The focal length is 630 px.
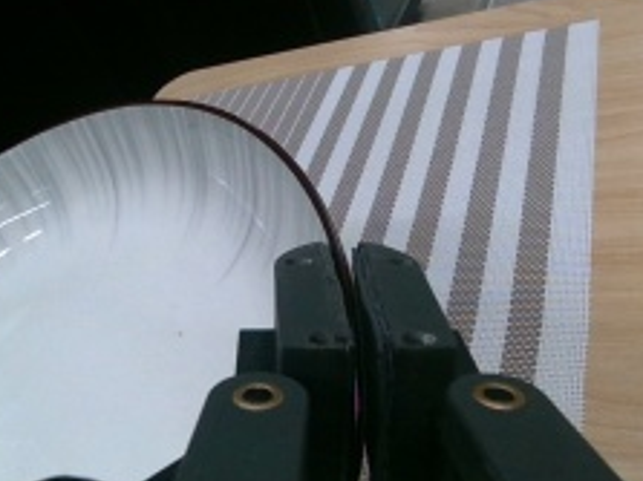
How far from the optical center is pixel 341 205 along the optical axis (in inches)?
11.87

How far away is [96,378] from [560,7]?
316 millimetres

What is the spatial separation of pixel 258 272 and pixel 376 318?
8.1cm

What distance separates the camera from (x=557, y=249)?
23.6cm

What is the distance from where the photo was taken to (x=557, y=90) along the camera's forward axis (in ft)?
0.994

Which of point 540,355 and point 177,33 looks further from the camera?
point 177,33

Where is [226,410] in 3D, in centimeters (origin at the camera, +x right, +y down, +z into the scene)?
(-1.1, 1.9, 6.8)

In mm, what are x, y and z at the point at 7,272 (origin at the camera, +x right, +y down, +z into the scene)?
(-101, 10, 194)

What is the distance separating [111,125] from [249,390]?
0.421 feet

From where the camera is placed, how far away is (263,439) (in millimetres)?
64

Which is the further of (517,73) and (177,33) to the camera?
(177,33)

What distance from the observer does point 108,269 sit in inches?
7.41

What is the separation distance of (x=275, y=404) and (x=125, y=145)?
12.9 centimetres

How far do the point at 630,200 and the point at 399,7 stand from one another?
1.571 m

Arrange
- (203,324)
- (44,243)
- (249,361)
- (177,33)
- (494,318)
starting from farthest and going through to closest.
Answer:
(177,33)
(494,318)
(44,243)
(203,324)
(249,361)

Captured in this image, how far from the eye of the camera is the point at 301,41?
4.376 ft

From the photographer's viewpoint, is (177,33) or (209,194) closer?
(209,194)

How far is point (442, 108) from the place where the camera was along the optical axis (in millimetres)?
328

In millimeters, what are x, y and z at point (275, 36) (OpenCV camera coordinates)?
(-100, -432, 1333)

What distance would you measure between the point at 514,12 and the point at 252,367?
343mm

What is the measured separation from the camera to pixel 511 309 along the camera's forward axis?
0.735 ft

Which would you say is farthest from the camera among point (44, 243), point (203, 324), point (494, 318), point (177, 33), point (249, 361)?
point (177, 33)

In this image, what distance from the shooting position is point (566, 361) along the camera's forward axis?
0.666 ft
